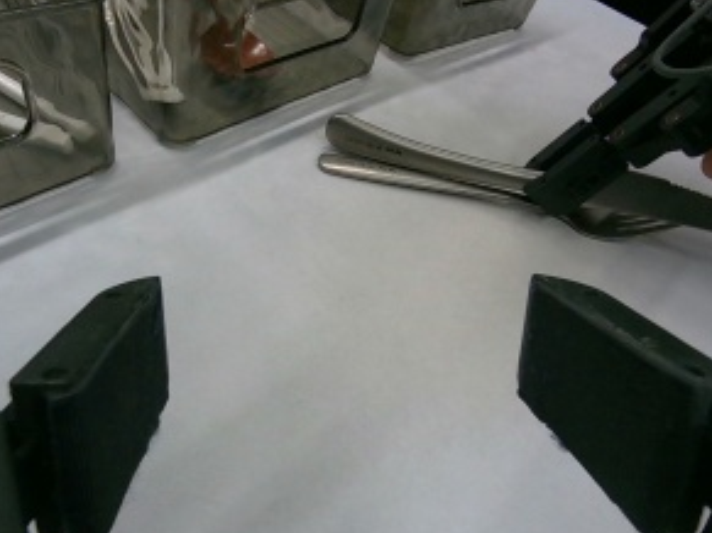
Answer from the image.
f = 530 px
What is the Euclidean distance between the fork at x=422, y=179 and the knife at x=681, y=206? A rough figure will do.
Roughly 13 centimetres.
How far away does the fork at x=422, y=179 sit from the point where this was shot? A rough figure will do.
Roughly 27 centimetres.
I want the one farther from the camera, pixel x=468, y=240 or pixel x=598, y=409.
Pixel x=468, y=240.
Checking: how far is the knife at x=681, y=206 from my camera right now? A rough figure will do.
Roughly 28 centimetres.
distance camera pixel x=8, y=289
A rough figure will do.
Roughly 18 centimetres.
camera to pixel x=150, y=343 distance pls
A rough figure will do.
Roughly 9 centimetres.
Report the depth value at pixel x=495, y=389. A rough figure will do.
Roughly 21 centimetres.
